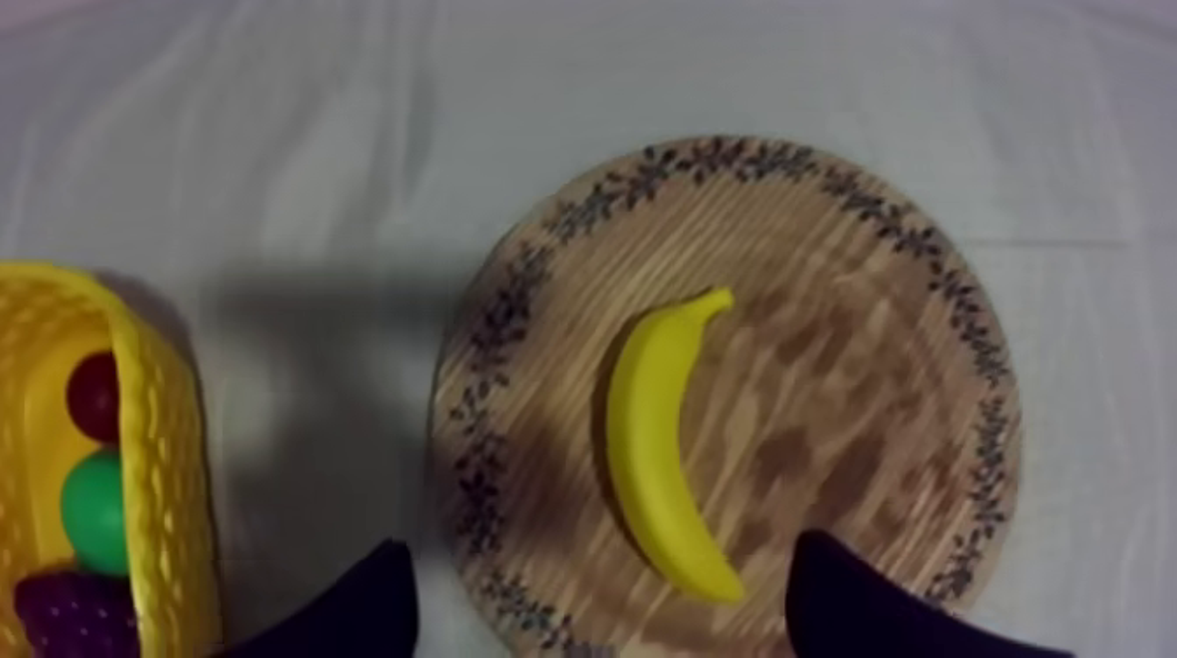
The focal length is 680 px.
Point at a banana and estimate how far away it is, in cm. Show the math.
Location: (657, 447)
Opposite edges: (667, 305), (677, 588)
Size in the image = √((677 - 667)² + (588 - 305)²) = 283 px
Real size ≈ 14.6 cm
Depth = focal length × real size / size in the image = 680 × 14.6 / 283 = 35.1 cm
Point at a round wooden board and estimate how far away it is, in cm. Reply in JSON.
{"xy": [843, 438], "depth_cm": 36.1}
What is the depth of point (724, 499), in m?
0.354
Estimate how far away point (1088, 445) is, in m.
0.372
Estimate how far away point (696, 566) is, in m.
0.322
